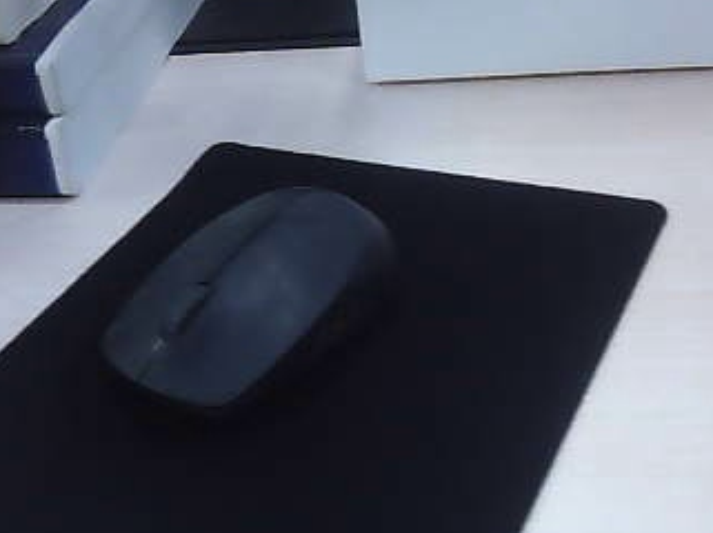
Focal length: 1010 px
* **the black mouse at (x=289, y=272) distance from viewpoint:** 29.4 cm
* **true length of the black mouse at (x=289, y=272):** 9.0 cm
